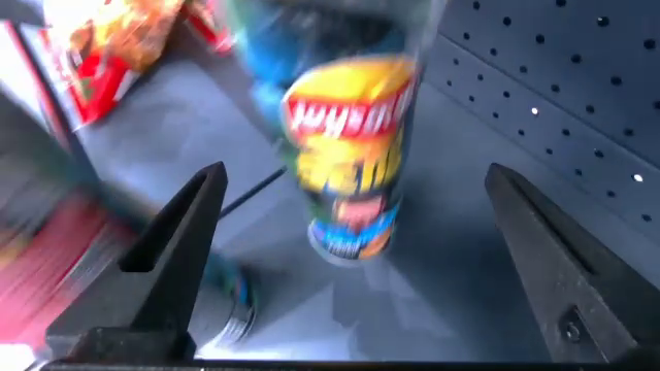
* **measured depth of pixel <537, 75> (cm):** 23.2
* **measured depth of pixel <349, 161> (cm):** 11.8
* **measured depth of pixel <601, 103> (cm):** 21.0
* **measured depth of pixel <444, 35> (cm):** 27.3
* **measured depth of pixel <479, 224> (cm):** 25.3
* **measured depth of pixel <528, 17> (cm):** 21.3
